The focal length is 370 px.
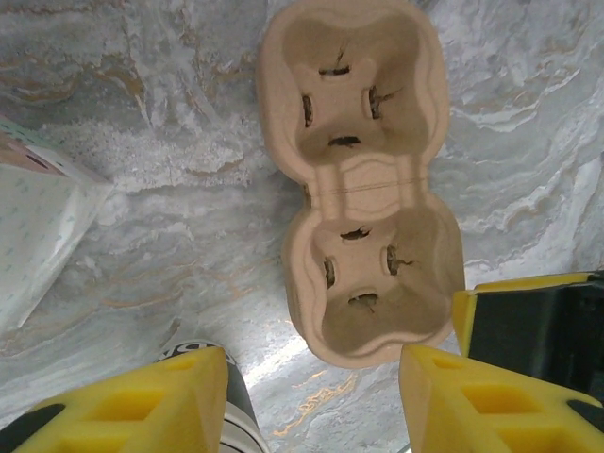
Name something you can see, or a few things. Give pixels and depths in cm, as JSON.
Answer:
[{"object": "white paper bag", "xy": [38, 226], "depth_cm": 16.0}, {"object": "cardboard carrier", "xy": [354, 179], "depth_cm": 21.6}, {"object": "coffee cup", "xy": [241, 420], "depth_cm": 16.5}]

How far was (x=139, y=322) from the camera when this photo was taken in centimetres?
25.3

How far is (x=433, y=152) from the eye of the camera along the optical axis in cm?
22.3

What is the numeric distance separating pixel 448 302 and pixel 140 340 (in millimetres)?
209

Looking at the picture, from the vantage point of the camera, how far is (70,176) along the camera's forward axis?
174mm

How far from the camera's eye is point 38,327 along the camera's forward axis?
240 millimetres

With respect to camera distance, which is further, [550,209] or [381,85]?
[550,209]

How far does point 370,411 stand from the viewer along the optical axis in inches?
11.78

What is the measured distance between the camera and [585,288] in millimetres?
149

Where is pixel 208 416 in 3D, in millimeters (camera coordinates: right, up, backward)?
(-21, -41, -79)

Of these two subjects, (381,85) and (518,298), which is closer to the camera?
(518,298)

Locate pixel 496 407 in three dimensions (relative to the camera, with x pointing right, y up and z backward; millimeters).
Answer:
(37, -35, -70)

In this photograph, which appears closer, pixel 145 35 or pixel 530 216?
pixel 145 35

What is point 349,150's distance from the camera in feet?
0.761

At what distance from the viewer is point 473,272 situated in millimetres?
306

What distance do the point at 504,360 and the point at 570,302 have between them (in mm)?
40

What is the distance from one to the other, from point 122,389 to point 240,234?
0.639 feet

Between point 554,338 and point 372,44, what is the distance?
0.624ft
